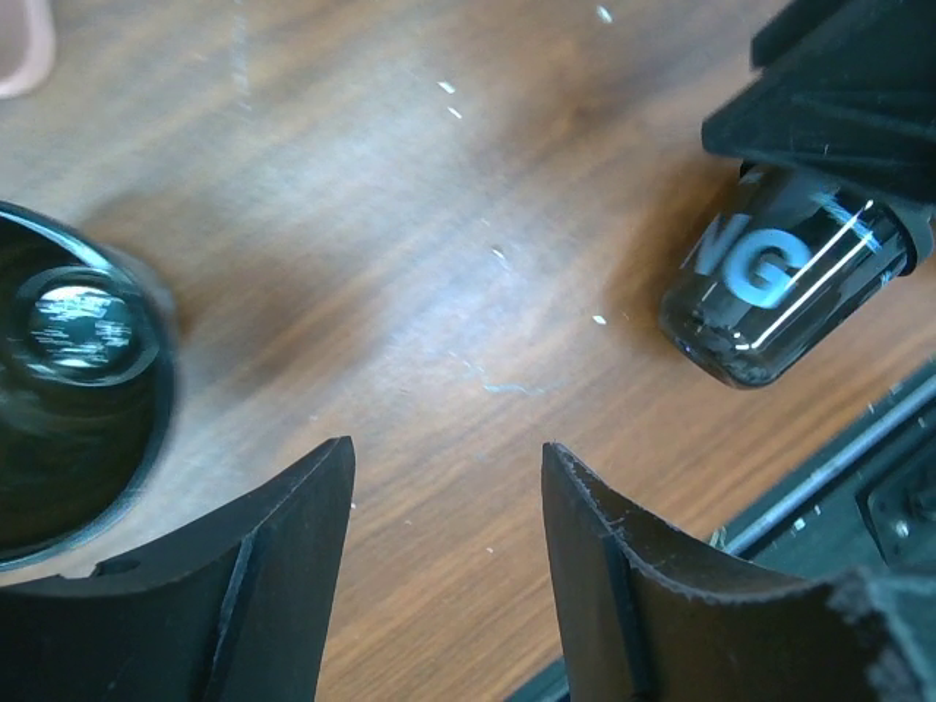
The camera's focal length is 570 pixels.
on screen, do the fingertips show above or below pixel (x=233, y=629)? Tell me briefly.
The fingertips appear above pixel (x=233, y=629) in the picture.
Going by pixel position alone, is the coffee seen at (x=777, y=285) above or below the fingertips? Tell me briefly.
The coffee seen at (x=777, y=285) appears above the fingertips in the camera image.
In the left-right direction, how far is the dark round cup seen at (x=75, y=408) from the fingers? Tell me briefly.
Roughly 142 mm left for the dark round cup seen at (x=75, y=408).
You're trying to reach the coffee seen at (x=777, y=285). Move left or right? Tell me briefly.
Easy: right.
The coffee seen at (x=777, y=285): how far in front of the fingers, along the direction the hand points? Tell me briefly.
Looks like 99 mm.
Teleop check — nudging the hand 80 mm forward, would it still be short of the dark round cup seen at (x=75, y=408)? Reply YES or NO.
NO
